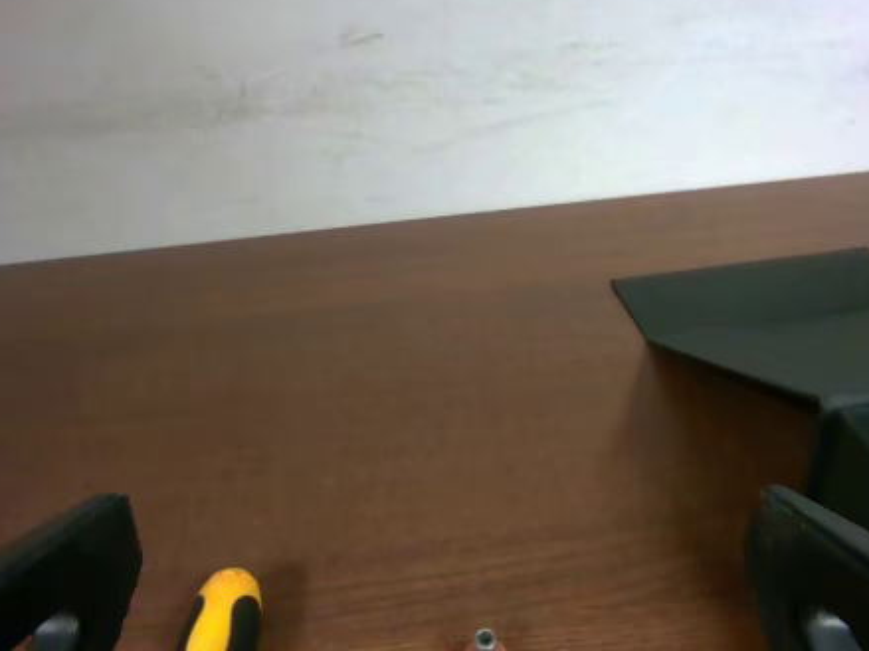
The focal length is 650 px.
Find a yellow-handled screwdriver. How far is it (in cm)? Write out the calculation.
Pixel: (238, 594)
Edge pixels: (194, 609), (260, 609)
Span in pixels = 260 - 194 = 66 px
Physical span ~ 2.4 cm
Distance = focal length * physical span / span in pixels = 650 * 2.4 / 66 = 23.6 cm
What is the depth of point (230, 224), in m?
0.629
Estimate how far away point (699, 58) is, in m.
0.581
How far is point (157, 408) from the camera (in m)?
0.406
